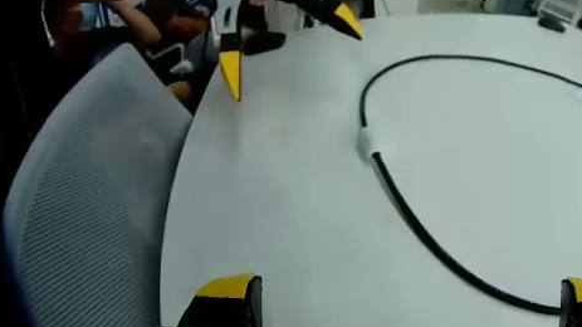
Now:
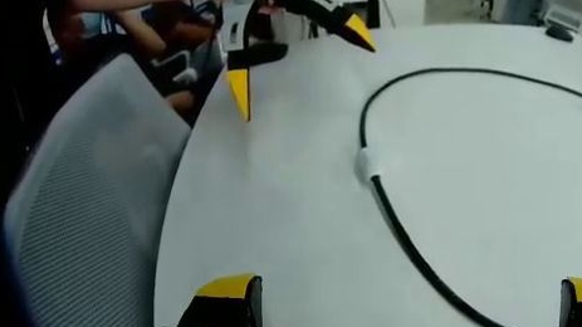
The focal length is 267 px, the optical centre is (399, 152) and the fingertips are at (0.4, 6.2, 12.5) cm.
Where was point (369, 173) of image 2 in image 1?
[370, 150]
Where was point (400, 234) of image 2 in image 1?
[402, 207]
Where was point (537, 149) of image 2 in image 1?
[529, 131]
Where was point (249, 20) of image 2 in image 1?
[242, 9]
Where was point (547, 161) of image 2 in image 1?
[539, 142]
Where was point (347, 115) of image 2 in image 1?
[343, 100]
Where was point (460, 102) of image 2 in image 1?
[456, 87]
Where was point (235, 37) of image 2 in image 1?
[228, 21]
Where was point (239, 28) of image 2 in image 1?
[232, 13]
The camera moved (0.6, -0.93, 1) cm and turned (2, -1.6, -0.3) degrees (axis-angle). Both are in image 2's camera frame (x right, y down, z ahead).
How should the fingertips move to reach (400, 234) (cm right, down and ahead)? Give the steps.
Match in image 1: (402, 207)
Lens distortion: too large to triangulate
Depth ≈ 19.2 cm
Right of the camera ≈ 0.0 cm
Down from the camera ≈ 6.1 cm
From the fingertips = (right, down, depth) - fingertips = (0.0, 6.1, 19.2) - (0.4, 6.2, 12.5) = (-0.4, -0.1, 6.7) cm
Would the fingertips close on that exact spot? no
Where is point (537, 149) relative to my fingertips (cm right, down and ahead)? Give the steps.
Match in image 1: (529, 131)
Lens distortion: too large to triangulate
Depth ≈ 27.5 cm
Right of the camera ≈ 15.7 cm
Down from the camera ≈ -0.4 cm
From the fingertips = (right, down, depth) - fingertips = (15.7, -0.4, 27.5) - (0.4, 6.2, 12.5) = (15.3, -6.6, 15.0) cm
Would the fingertips close on that exact spot? no
